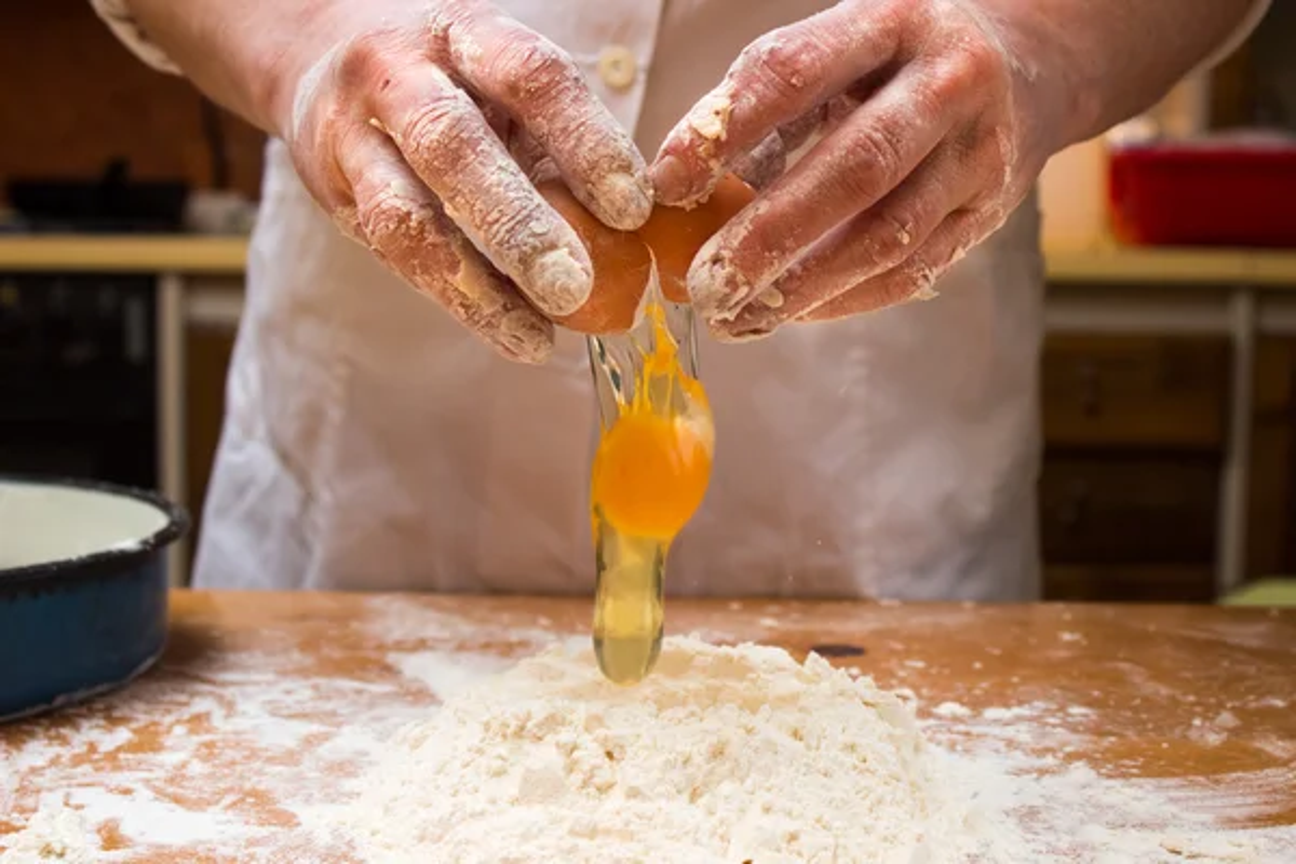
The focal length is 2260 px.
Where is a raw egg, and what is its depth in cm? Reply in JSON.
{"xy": [642, 251], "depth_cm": 60.3}
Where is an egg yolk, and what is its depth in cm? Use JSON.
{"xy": [655, 448], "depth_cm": 63.6}
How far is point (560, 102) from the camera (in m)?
0.580
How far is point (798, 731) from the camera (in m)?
0.629
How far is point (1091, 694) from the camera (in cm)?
70.4
